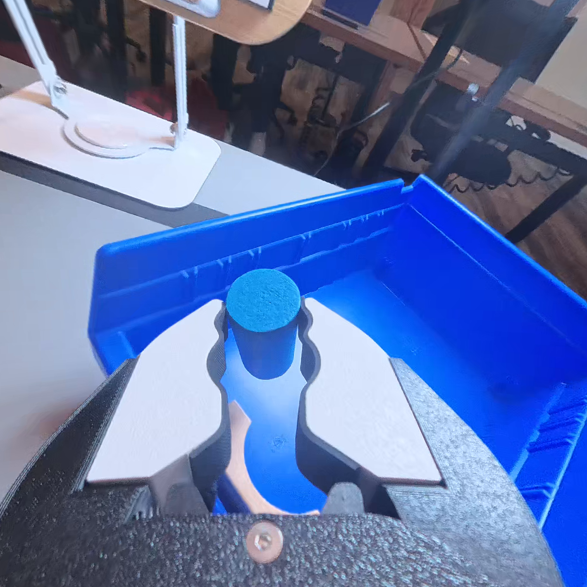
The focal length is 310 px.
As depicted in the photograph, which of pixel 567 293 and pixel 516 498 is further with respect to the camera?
pixel 567 293

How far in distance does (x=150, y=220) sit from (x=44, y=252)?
0.094 meters

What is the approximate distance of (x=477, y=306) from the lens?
0.977 ft

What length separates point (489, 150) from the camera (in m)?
1.880

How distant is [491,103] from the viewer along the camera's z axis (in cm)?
46.8

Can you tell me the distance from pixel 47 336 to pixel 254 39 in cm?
26.0

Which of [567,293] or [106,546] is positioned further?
[567,293]

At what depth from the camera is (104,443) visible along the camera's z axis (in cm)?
6.2

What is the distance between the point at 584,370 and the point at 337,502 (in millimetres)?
291

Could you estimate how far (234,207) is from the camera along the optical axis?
0.354 metres

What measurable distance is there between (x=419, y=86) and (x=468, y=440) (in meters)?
1.413

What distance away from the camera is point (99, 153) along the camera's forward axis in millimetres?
319

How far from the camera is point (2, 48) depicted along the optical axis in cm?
146.9

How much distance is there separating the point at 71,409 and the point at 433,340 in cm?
31.1

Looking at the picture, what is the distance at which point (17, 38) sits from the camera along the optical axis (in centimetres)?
152.7

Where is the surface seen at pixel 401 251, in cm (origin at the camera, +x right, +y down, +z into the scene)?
(10.4, -3.9, 32.9)

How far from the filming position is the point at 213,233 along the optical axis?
16.7 cm

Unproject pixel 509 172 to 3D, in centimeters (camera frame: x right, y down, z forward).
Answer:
(111.1, -61.6, 184.0)

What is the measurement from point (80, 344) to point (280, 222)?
0.517 feet

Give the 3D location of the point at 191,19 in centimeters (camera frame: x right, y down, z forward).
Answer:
(-7.7, -19.6, 24.1)
